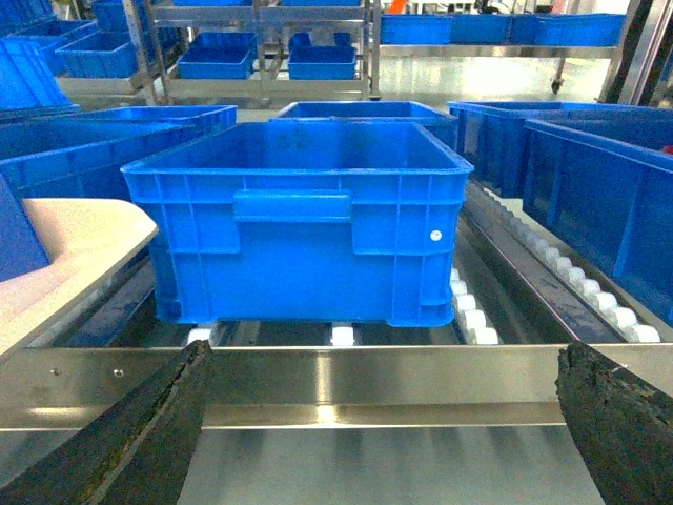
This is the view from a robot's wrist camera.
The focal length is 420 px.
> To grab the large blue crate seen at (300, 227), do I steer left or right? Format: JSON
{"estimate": "left"}
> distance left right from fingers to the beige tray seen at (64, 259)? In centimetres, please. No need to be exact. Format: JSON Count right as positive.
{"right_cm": -24}
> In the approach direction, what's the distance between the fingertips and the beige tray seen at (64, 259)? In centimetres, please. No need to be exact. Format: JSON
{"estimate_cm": 22}
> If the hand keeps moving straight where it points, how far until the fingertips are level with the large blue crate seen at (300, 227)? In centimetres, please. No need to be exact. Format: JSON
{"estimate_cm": 28}
